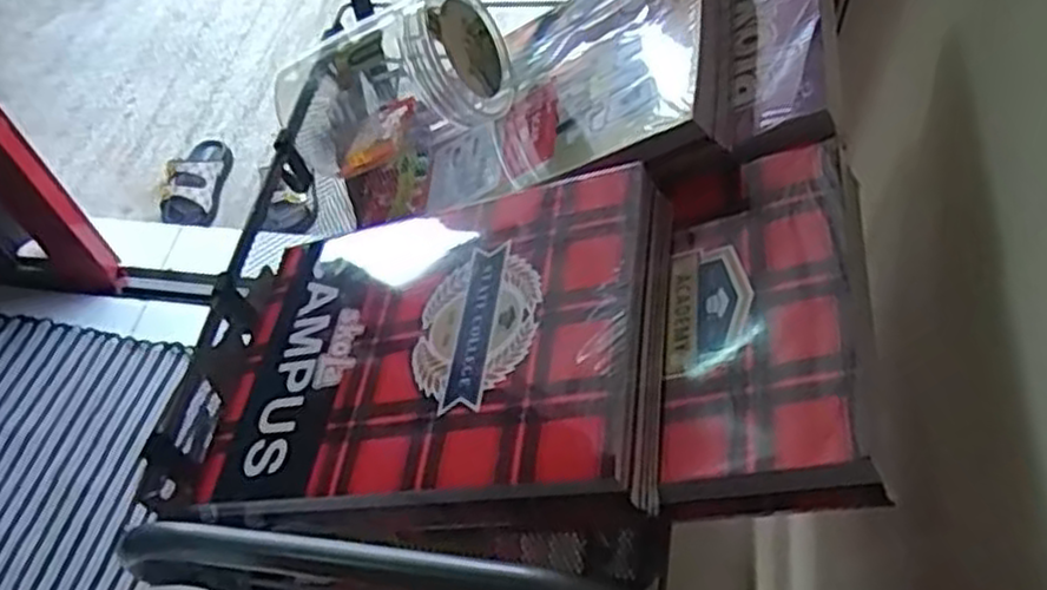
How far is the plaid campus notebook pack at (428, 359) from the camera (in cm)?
44.5
